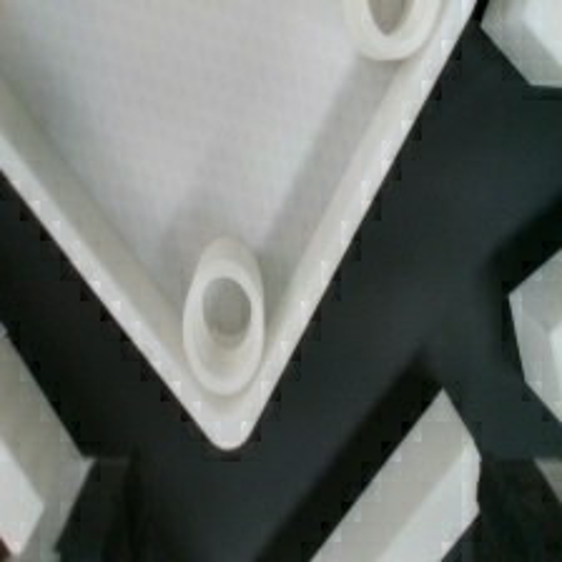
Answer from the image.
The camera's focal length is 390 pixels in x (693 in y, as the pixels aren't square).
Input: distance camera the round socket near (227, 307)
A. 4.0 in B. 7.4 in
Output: B
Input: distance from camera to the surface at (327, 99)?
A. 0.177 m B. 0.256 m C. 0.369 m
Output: A
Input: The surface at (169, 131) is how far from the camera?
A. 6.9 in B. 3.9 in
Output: A
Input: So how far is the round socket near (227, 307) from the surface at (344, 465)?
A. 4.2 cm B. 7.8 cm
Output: B
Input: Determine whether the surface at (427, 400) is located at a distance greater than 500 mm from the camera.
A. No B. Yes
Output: A
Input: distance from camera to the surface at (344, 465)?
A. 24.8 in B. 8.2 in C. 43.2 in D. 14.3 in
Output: B
